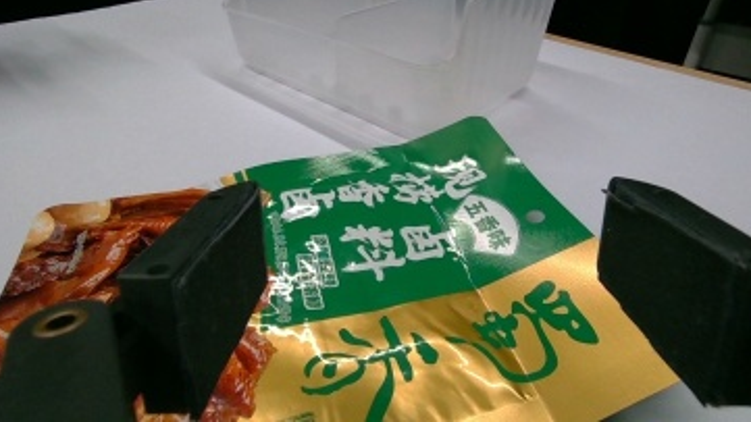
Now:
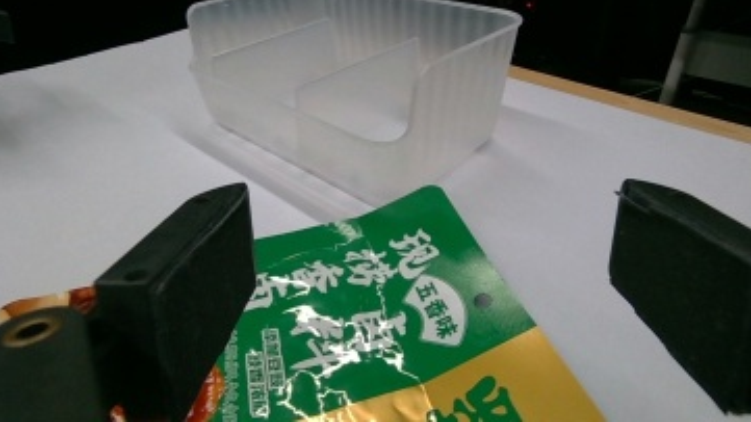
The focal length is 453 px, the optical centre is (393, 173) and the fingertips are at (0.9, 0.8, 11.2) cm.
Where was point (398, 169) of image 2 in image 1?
[441, 98]
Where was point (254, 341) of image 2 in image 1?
[304, 245]
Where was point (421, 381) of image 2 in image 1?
[476, 286]
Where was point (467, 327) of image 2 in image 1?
[521, 239]
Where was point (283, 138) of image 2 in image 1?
[319, 75]
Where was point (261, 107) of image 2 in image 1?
[298, 40]
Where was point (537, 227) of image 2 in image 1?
[580, 164]
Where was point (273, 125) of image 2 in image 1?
[309, 61]
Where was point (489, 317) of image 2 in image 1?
[544, 229]
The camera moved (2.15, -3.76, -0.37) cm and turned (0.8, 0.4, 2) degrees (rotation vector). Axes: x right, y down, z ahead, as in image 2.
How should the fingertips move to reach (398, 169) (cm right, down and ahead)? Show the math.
Match in image 1: (441, 98)
Lens distortion: small
Without the rotation = (441, 98) rotated by (-0.8, -0.4, -2) degrees = (435, 103)
Parallax in y = 103 - 169 = -66 px
Pixels from centre = 103 - 173 = -70 px
Depth = (focal length · move down - pixels from centre · move ahead) / parallax = (453 · (-3.76) - (-70) · (-0.37)) / (-66) = (-1703.28 - 25.9) / (-66) = -1729.18 / (-66) = 26.2 cm
Right of the camera = (x - centre x) · depth / focal length = (398 - 393) · 26.2 / 453 = 0.3 cm
Down from the camera = (y - centre y) · depth / focal length = (169 - 173) · 26.2 / 453 = -0.2 cm
Offset = (right, down, depth) - fingertips = (0.3, -0.2, 26.2) - (0.9, 0.8, 11.2) = (-0.6, -1.0, 15.0) cm
Between the fingers? no
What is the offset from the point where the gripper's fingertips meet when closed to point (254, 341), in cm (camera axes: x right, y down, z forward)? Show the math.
Match in image 1: (304, 245)
Lens distortion: small
Without the rotation = (304, 245) rotated by (-0.8, -0.4, -2) degrees = (303, 255)
Parallax in y = 255 - 341 = -86 px
Pixels from centre = 255 - 173 = 82 px
Depth = (focal length · move down - pixels from centre · move ahead) / parallax = (453 · (-3.76) - 82 · (-0.37)) / (-86) = (-1703.28 - (-30.34)) / (-86) = -1672.94 / (-86) = 19.5 cm
Right of the camera = (x - centre x) · depth / focal length = (254 - 393) · 19.5 / 453 = -6.0 cm
Down from the camera = (y - centre y) · depth / focal length = (341 - 173) · 19.5 / 453 = 7.2 cm
Offset = (right, down, depth) - fingertips = (-6.0, 7.2, 19.5) - (0.9, 0.8, 11.2) = (-6.9, 6.4, 8.3) cm
Between the fingers? no
